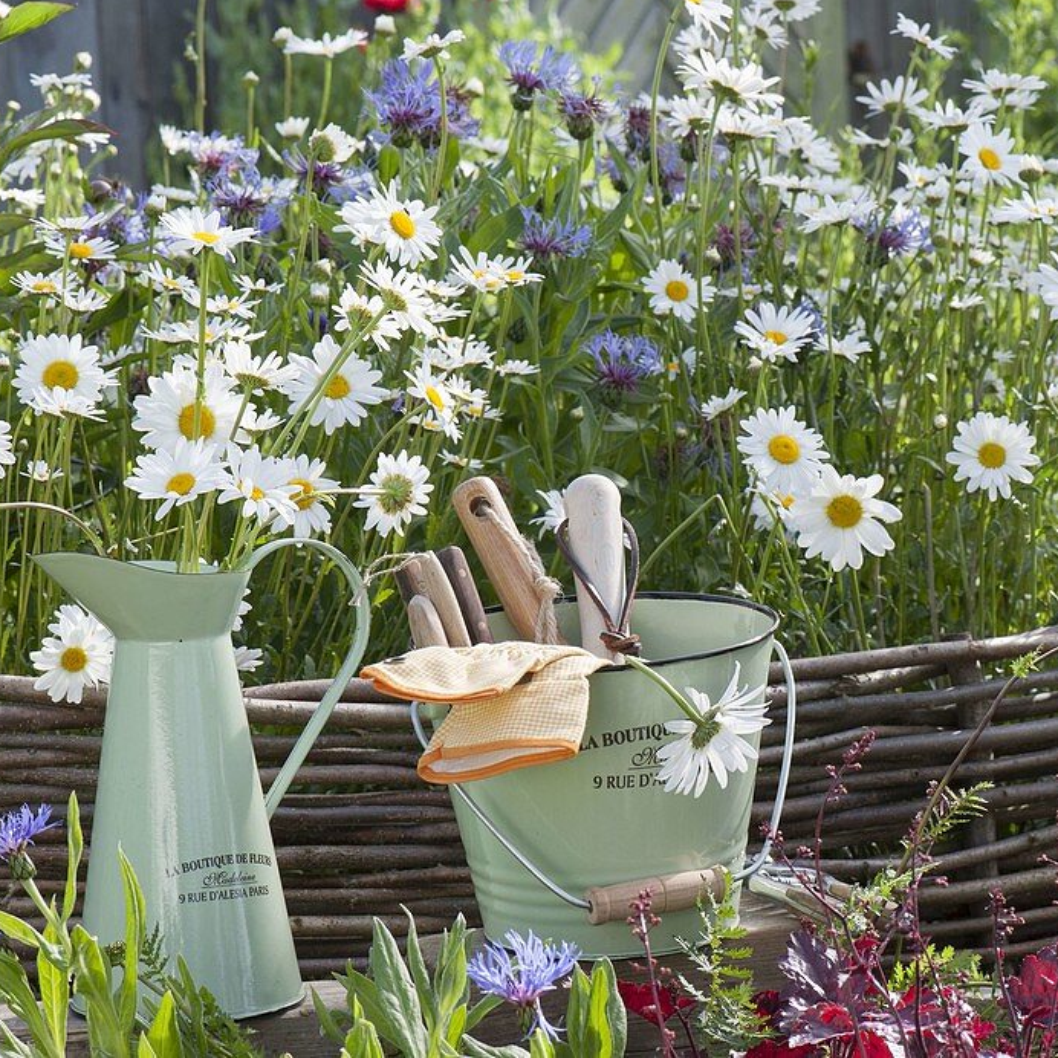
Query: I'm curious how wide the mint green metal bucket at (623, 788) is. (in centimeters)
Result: 21.5
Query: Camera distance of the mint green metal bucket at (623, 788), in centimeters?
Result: 158.3
